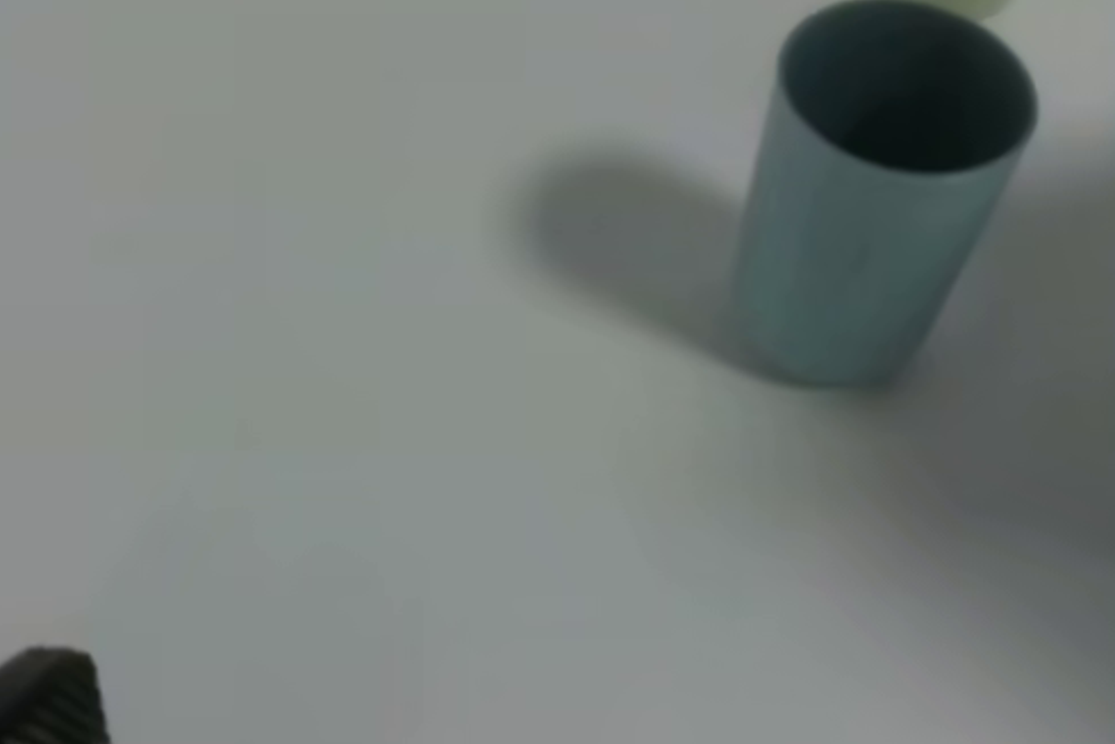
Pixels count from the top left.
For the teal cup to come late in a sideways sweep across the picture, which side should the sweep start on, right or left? left
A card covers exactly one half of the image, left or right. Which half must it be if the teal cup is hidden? right
